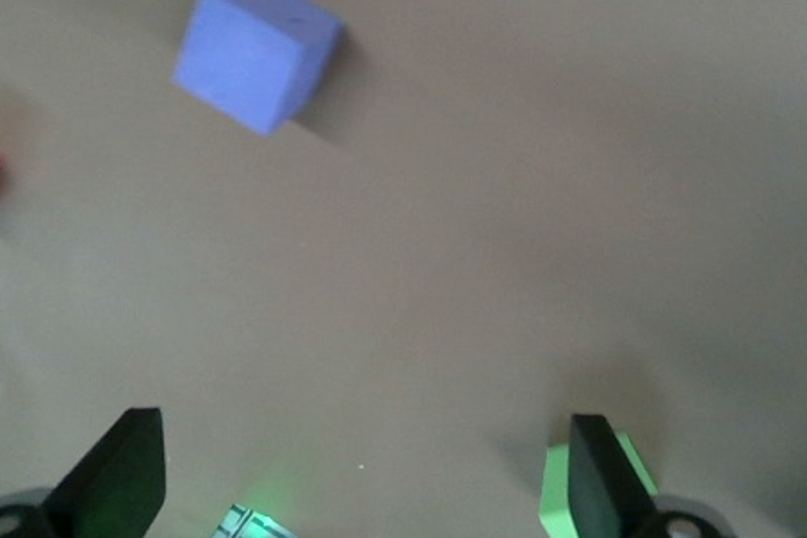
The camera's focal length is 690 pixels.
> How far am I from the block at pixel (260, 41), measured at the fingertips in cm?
25 cm
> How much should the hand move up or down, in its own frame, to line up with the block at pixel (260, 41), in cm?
up by 11 cm
